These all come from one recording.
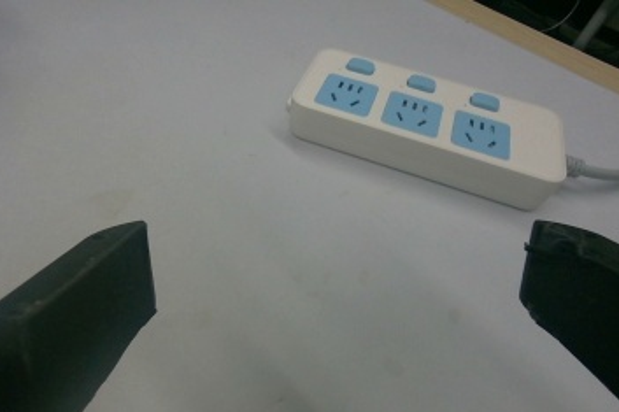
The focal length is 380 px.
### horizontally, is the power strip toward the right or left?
right

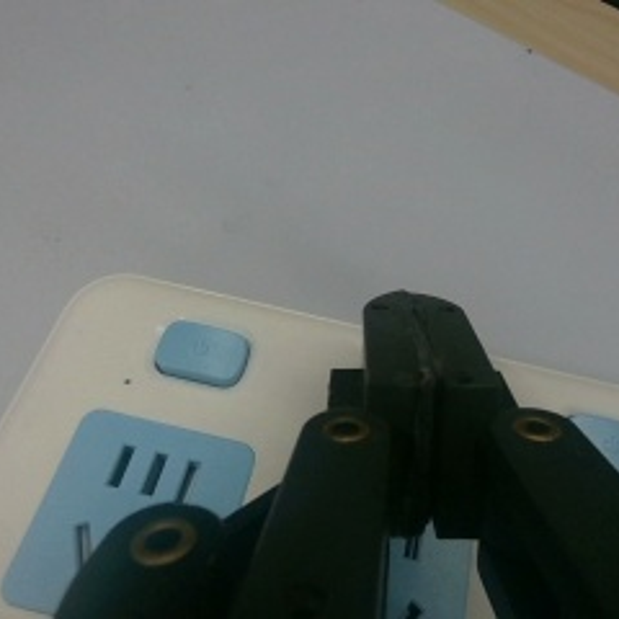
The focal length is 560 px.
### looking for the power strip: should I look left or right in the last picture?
left

